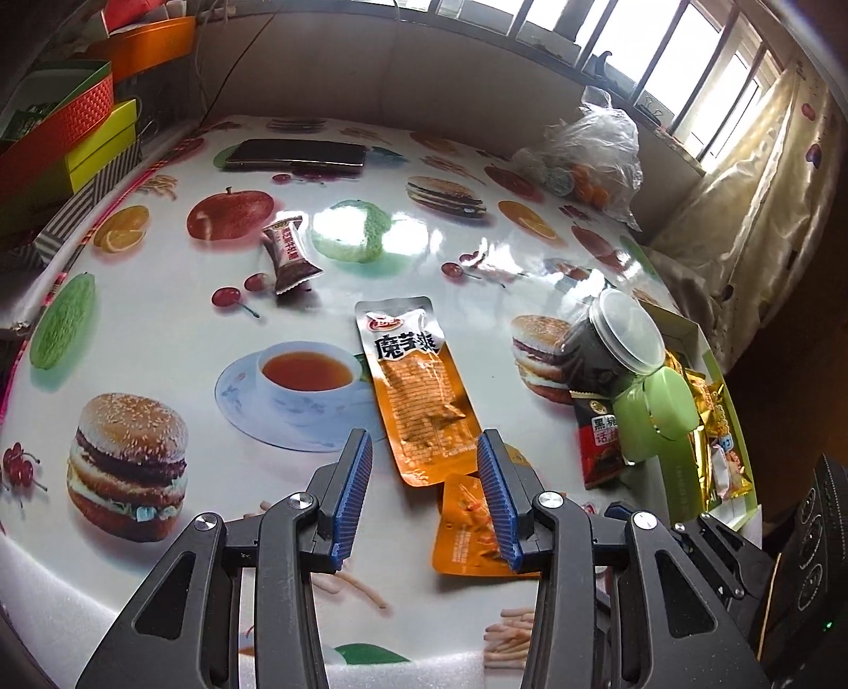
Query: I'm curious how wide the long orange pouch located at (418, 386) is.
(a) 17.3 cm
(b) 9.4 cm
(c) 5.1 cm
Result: c
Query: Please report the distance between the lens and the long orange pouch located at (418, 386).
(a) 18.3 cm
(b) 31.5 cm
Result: a
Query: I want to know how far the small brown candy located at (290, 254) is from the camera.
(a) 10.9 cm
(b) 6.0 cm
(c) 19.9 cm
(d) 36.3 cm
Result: c
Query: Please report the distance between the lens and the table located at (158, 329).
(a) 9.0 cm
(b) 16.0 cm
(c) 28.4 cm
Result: b
